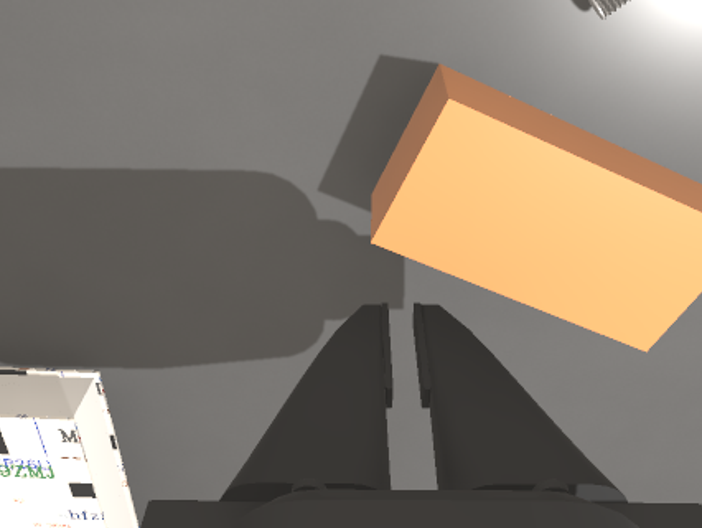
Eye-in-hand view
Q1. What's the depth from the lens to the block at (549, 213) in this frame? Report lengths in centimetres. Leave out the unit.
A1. 13

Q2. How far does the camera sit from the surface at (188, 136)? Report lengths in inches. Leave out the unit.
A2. 6

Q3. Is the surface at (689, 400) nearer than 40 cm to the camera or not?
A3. yep

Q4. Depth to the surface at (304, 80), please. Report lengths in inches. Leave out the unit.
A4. 6

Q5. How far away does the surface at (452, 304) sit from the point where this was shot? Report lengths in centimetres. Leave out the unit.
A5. 18

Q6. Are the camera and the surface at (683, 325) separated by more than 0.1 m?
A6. yep

